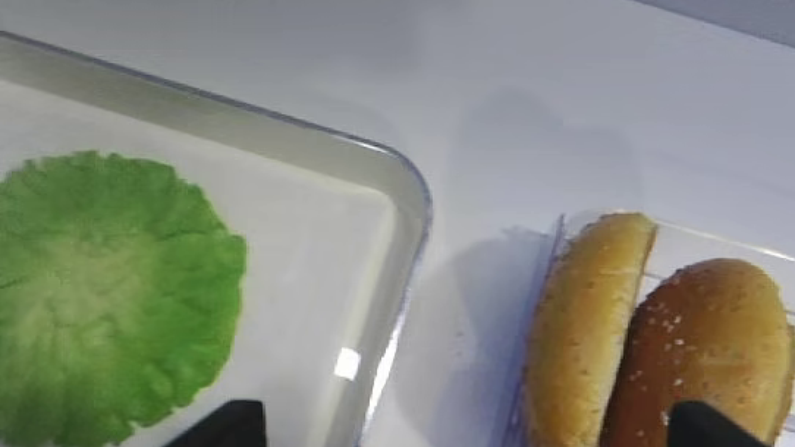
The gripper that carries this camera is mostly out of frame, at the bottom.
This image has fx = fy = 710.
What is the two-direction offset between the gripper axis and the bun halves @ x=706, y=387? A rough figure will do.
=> It's 7 centimetres to the right and 3 centimetres down in the gripper's frame.
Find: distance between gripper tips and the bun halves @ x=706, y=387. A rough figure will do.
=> 11 centimetres, roughly.
